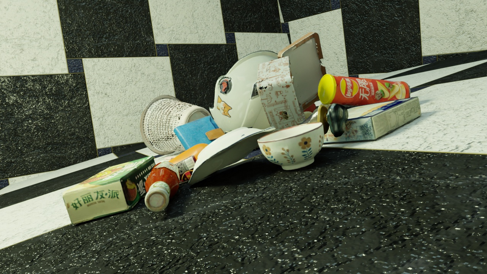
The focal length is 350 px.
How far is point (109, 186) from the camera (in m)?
0.697
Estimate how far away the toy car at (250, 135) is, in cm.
87.8
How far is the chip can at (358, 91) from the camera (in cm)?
84.8
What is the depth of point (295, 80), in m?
0.789
